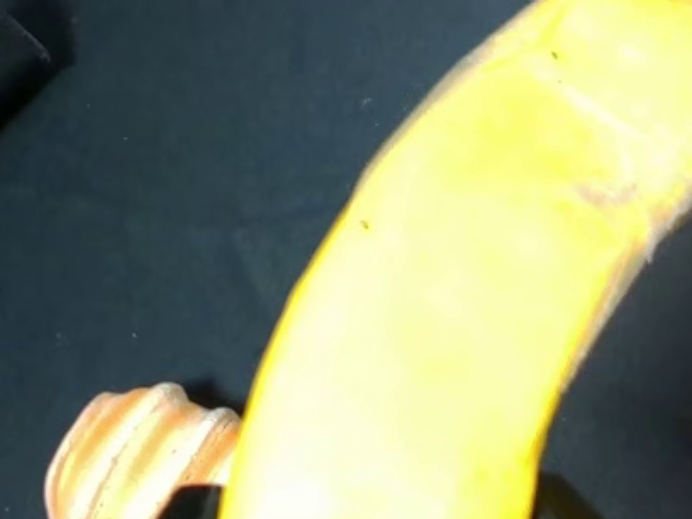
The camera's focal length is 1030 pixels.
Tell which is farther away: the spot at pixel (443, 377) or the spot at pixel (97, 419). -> the spot at pixel (97, 419)
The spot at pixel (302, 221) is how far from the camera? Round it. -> 34 cm
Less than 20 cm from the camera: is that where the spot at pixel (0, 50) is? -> no
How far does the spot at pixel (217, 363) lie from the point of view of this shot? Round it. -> 33 cm
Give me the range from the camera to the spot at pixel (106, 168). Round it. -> 36 cm
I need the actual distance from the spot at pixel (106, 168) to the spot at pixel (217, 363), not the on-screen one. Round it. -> 8 cm
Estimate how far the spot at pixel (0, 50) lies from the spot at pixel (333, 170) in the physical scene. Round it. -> 12 cm
